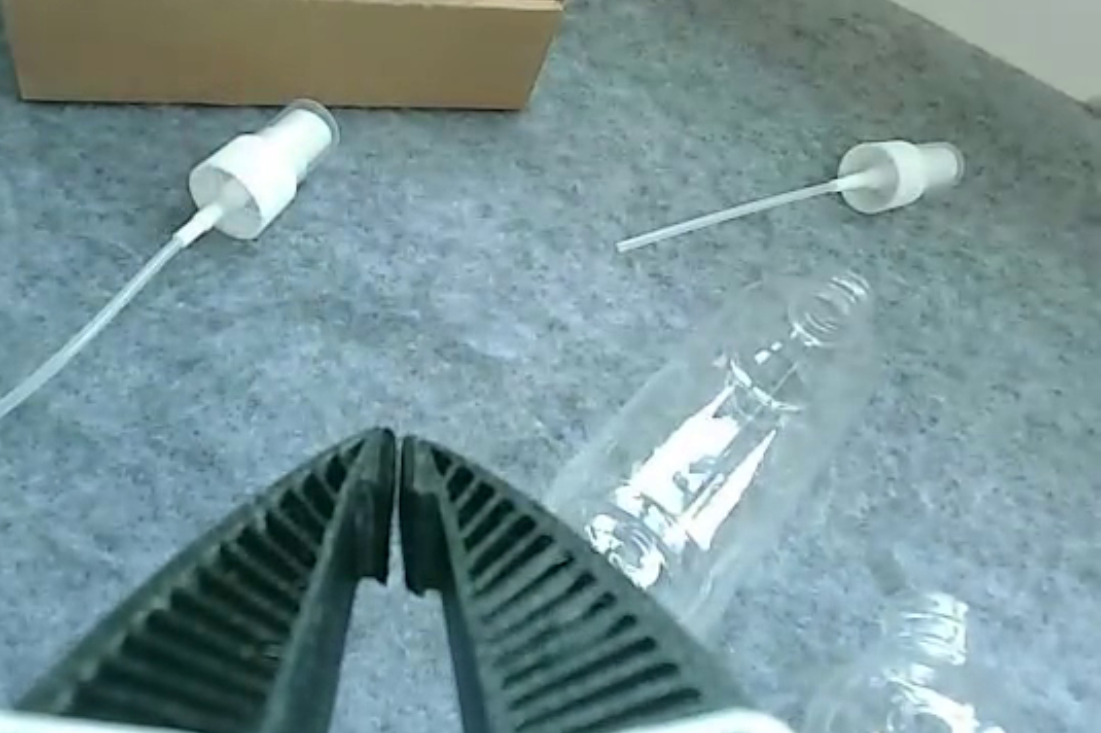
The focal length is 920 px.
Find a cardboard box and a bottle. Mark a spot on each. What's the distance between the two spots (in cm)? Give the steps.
Cardboard box: pixel (138, 1), depth ~ 23.7 cm
Bottle: pixel (682, 491), depth ~ 22.4 cm
Difference across the image ~ 18.2 cm
Depth difference = 23.7 - 22.4 = 1.3 cm
Straight-line distance = sqrt(difference across the image**2 + depth difference**2) = sqrt(18.2**2 + 1.3**2) = 18.2 cm
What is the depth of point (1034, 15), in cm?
38.5
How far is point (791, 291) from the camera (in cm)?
27.8
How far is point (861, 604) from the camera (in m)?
0.216
